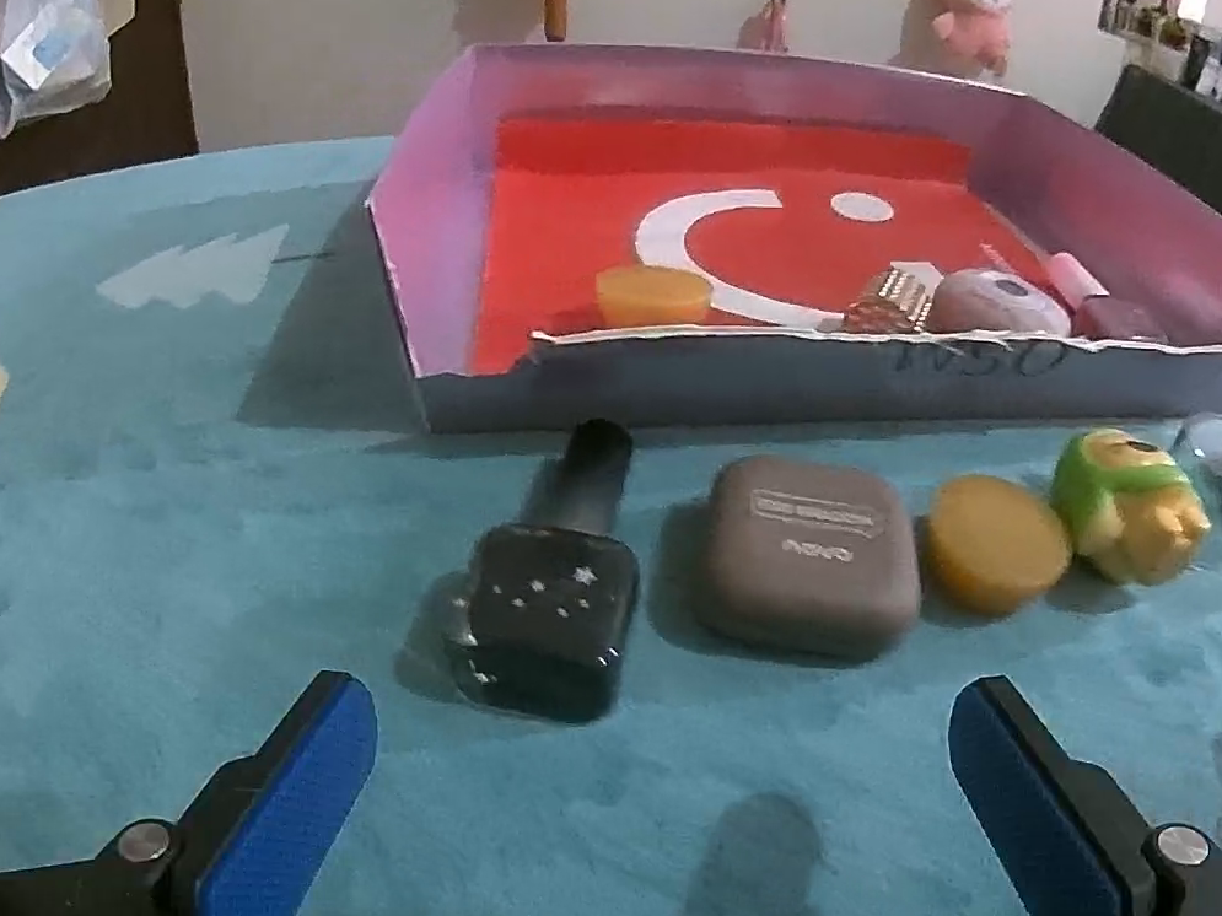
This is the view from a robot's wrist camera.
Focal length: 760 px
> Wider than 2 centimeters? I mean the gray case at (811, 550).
yes
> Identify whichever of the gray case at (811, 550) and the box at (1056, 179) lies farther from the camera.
the box
